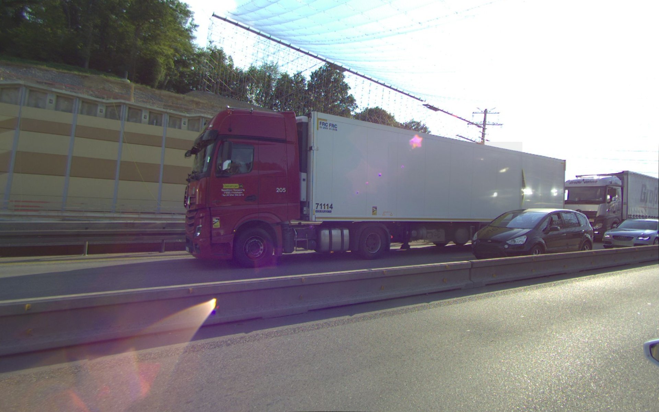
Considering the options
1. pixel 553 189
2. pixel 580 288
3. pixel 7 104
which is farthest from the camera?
pixel 7 104

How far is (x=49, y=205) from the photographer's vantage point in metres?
39.1

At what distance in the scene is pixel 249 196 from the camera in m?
8.34

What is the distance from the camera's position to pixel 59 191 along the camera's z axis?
131 ft

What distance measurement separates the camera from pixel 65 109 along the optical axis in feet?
137

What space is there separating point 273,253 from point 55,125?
4449 centimetres

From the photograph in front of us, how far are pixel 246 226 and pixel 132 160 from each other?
144 feet

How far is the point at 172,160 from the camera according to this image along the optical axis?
46.8 meters

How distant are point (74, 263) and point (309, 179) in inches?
236

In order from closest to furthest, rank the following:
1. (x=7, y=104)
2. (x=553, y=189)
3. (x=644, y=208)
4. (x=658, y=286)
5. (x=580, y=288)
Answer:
(x=580, y=288) < (x=658, y=286) < (x=553, y=189) < (x=644, y=208) < (x=7, y=104)

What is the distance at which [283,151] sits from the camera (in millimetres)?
8775

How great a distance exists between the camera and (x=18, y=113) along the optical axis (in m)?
38.6

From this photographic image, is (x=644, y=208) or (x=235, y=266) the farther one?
(x=644, y=208)

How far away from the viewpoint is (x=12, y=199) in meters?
37.4

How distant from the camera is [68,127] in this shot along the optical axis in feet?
135

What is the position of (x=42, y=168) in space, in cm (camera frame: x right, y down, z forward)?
(-3353, -448, 3918)

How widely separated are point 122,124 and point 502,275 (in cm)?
4976

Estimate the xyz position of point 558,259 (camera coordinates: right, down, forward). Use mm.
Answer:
(5853, 1253, 8728)

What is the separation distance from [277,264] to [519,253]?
6702 millimetres

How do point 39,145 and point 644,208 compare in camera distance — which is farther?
point 39,145

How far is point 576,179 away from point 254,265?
1991 cm

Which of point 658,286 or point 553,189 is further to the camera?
point 553,189

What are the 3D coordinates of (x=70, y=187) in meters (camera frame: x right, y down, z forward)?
(-31.27, -2.35, 40.39)
